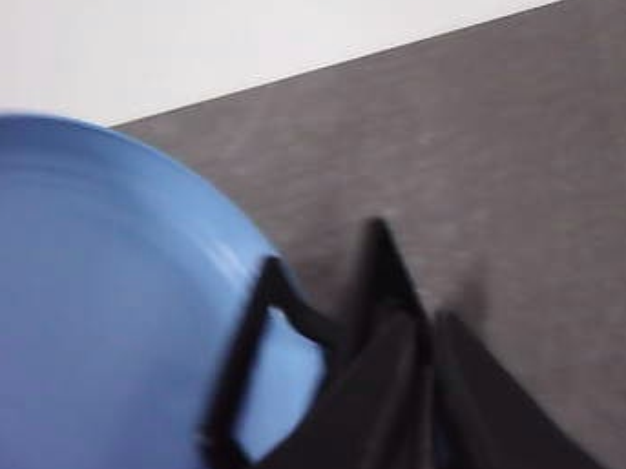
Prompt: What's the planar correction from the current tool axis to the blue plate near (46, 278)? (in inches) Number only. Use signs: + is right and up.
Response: [-5.9, -3.9]

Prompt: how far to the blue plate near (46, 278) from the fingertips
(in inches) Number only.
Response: 10.2

